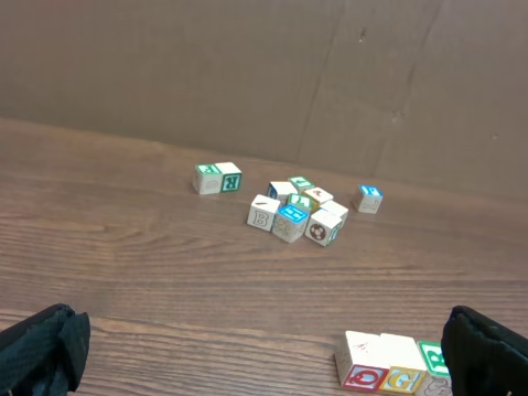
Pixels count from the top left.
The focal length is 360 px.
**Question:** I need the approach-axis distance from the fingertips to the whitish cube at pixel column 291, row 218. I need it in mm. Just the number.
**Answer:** 294

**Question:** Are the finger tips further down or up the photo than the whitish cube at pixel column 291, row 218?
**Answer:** down

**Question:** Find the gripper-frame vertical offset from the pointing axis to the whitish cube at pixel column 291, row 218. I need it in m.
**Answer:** down: 0.132

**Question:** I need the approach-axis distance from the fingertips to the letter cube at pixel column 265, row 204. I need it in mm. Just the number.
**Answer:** 317

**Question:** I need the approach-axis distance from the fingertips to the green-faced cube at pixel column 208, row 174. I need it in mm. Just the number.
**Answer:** 370

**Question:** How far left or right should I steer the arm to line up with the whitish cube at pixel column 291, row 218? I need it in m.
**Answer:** right: 0.045

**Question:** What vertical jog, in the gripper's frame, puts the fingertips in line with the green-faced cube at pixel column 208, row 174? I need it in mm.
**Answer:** down: 108

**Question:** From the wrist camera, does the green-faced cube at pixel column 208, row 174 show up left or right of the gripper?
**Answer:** left

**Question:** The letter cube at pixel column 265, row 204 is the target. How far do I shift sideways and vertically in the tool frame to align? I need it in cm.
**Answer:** right: 1.5 / down: 12.5

